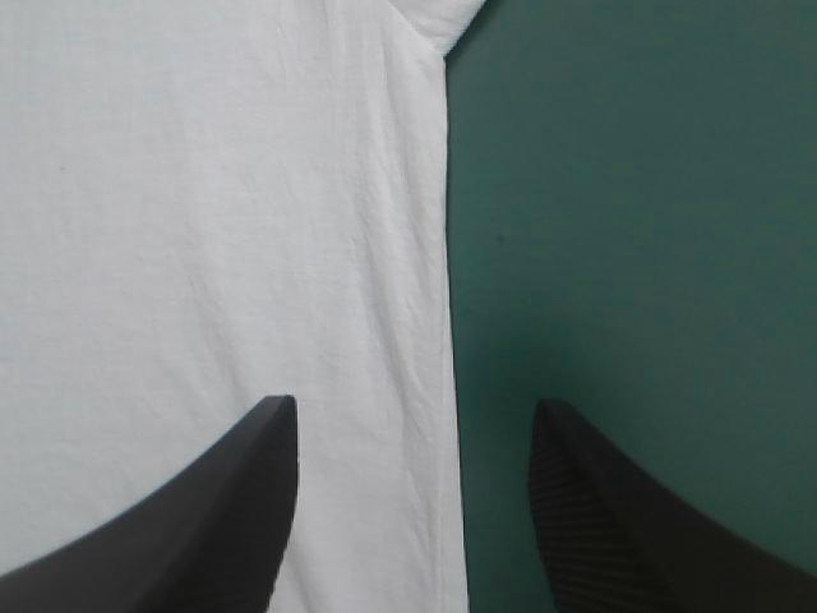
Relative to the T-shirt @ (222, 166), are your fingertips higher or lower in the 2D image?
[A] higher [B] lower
B

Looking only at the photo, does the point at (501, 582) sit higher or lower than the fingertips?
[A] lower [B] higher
A

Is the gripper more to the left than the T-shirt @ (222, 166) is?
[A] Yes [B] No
B

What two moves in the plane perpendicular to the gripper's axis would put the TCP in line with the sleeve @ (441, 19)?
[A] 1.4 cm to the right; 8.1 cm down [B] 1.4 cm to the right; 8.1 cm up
B

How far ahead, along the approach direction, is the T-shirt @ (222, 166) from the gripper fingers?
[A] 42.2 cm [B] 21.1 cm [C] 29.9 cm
B

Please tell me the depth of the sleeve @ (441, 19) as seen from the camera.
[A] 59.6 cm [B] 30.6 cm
B

